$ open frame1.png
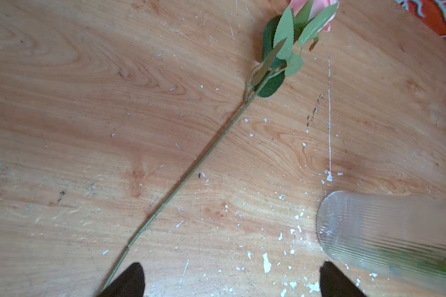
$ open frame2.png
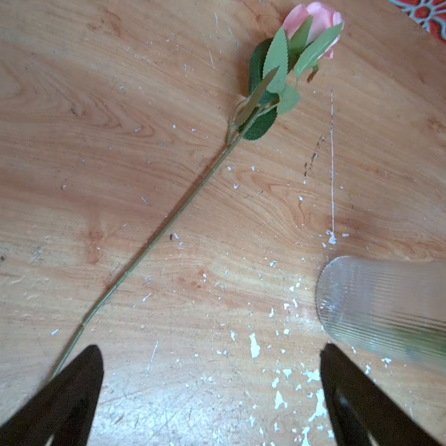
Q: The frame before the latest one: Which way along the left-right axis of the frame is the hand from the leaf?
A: left
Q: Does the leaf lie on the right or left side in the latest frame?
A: right
